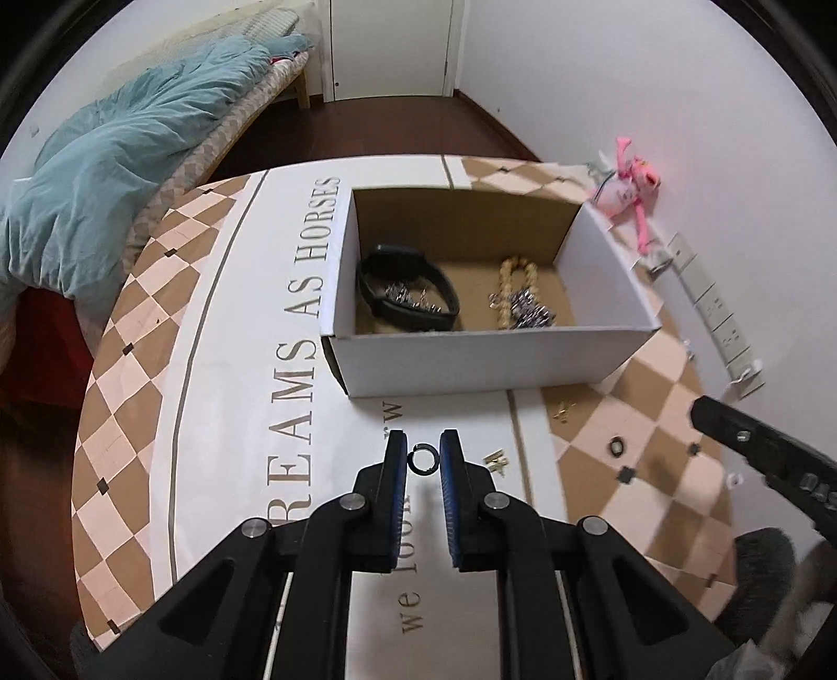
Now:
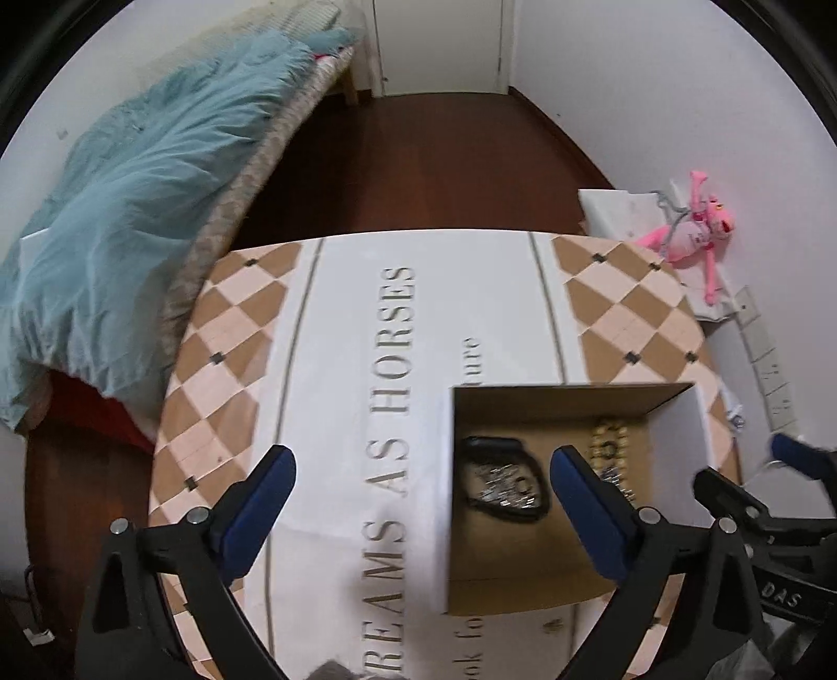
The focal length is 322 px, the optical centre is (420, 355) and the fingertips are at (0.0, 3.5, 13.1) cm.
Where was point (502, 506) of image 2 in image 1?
[409, 309]
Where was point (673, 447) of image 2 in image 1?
[583, 269]
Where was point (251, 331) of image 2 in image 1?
[202, 230]
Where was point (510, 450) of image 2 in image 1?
[414, 258]
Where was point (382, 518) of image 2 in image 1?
[295, 339]
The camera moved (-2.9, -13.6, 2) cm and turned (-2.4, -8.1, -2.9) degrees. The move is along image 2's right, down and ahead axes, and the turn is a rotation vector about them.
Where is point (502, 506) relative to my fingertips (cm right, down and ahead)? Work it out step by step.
In image 1: (409, 309)
Lens distortion: too large to triangulate
Estimated depth ~ 18.8 cm
Right of the camera ~ 5.4 cm
Down from the camera ~ 9.8 cm
Offset = (right, down, depth) - fingertips = (5.4, 9.8, 18.8) - (0.0, 3.5, 13.1) = (5.4, 6.3, 5.7) cm
Would the fingertips close on that exact spot? no
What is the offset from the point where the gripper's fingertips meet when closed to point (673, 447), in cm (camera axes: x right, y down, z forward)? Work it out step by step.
In image 1: (583, 269)
Lens distortion: too large to triangulate
Estimated depth ~ 17.6 cm
Right of the camera ~ 18.8 cm
Down from the camera ~ 6.8 cm
Offset = (right, down, depth) - fingertips = (18.8, 6.8, 17.6) - (0.0, 3.5, 13.1) = (18.8, 3.3, 4.5) cm
Would the fingertips close on that exact spot? no
